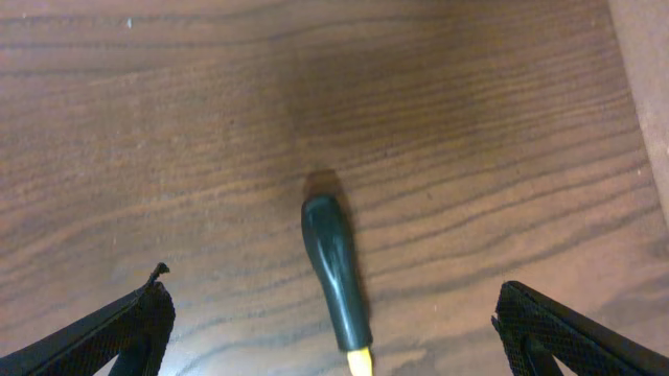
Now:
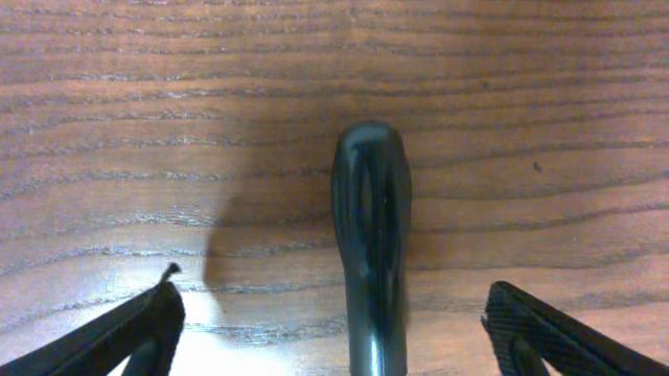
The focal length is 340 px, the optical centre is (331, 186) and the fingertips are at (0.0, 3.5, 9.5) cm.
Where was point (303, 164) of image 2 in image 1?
[283, 226]
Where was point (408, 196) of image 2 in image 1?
[348, 235]
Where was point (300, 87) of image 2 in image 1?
[272, 180]
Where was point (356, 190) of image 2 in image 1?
[317, 236]
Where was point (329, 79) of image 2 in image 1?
[289, 171]
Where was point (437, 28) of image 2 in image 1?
[349, 127]
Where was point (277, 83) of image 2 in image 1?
[258, 180]
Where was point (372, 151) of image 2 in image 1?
[321, 212]
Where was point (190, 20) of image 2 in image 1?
[200, 154]
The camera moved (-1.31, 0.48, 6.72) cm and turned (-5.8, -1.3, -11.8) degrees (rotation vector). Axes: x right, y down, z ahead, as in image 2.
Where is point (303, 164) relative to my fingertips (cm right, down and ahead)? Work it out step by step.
Same point in image 1: (283, 226)
Lens distortion: small
With the camera's turn undone = (283, 226) rotated by (5.8, 1.3, 11.8) degrees = (287, 182)
Parallax in y = 182 - 164 = 18 px
Pixels from centre = 182 - 186 = -4 px
Depth = (focal length * move down - pixels from centre * move ahead) / parallax = (340 * 0.48 - (-4) * 6.72) / 18 = (163.2 - (-26.88)) / 18 = 190.08 / 18 = 10.6 cm
Right of the camera = (x - centre x) * depth / focal length = (303 - 331) * 10.6 / 340 = -0.9 cm
Down from the camera = (y - centre y) * depth / focal length = (164 - 186) * 10.6 / 340 = -0.7 cm
Offset = (right, down, depth) - fingertips = (-0.9, -0.7, 10.6) - (0.0, 3.5, 9.5) = (-0.9, -4.2, 1.1) cm
Would the fingertips close on that exact spot? no
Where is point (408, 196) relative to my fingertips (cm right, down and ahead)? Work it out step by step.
Same point in image 1: (348, 235)
Lens distortion: small
With the camera's turn undone = (348, 235) rotated by (5.8, 1.3, 11.8) degrees = (349, 204)
Parallax in x = 349 - 408 = -59 px
Pixels from centre = 349 - 331 = 18 px
Depth = (focal length * move right - pixels from centre * move ahead) / parallax = (340 * (-1.31) - 18 * 6.72) / (-59) = (-445.4 - 120.96) / (-59) = -566.36 / (-59) = 9.6 cm
Right of the camera = (x - centre x) * depth / focal length = (408 - 331) * 9.6 / 340 = 2.2 cm
Down from the camera = (y - centre y) * depth / focal length = (196 - 186) * 9.6 / 340 = 0.3 cm
Offset = (right, down, depth) - fingertips = (2.2, 0.3, 9.6) - (0.0, 3.5, 9.5) = (2.2, -3.2, 0.1) cm
Would the fingertips close on that exact spot? no
